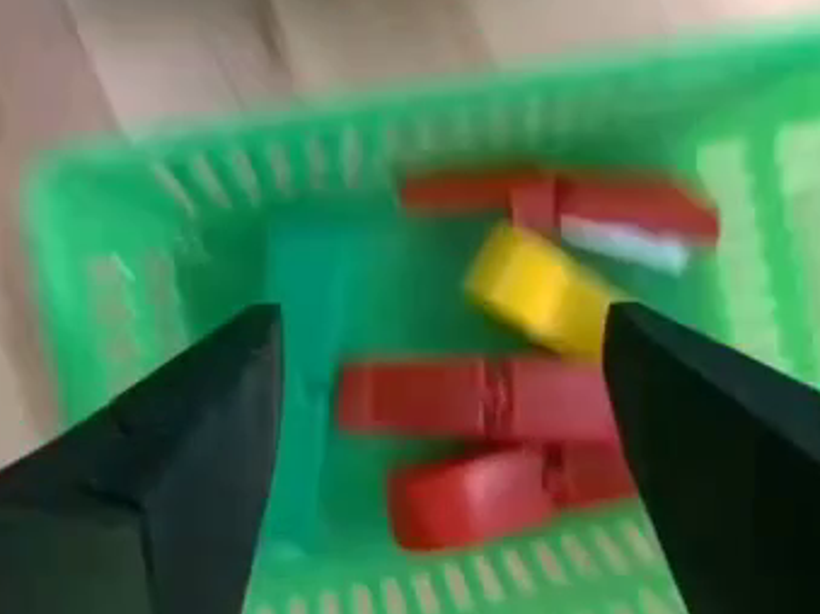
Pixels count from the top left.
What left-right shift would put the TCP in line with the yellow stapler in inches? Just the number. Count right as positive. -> 0.9
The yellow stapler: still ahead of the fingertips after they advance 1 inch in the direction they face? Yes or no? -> yes
